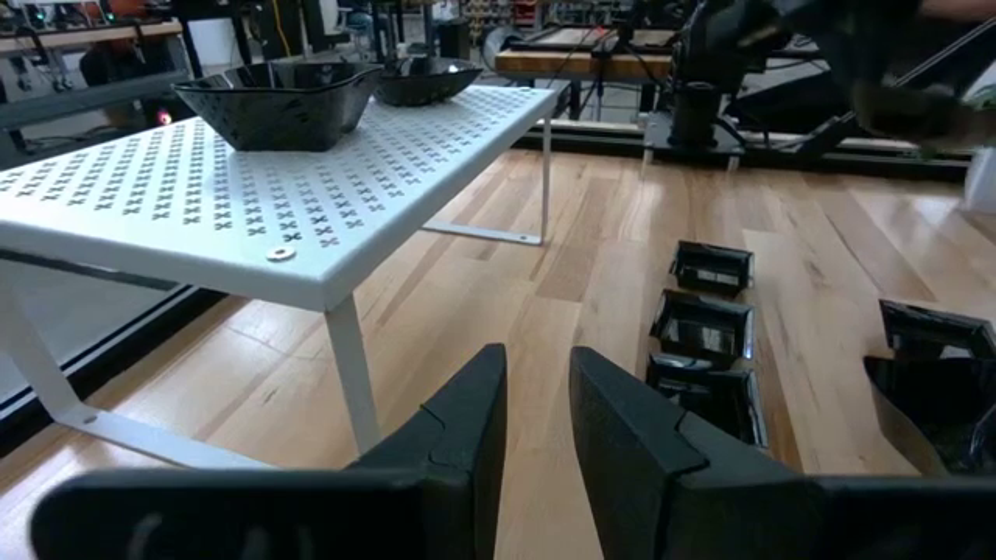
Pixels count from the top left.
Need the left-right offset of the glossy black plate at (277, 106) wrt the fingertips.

left 128 millimetres

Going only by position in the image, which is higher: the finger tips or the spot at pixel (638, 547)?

the finger tips

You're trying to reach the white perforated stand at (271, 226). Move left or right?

left

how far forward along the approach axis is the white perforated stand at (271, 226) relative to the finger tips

90 millimetres

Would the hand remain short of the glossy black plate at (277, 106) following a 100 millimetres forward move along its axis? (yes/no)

yes

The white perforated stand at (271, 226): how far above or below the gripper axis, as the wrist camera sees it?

up 11 millimetres

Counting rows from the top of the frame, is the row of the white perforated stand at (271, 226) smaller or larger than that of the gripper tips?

smaller

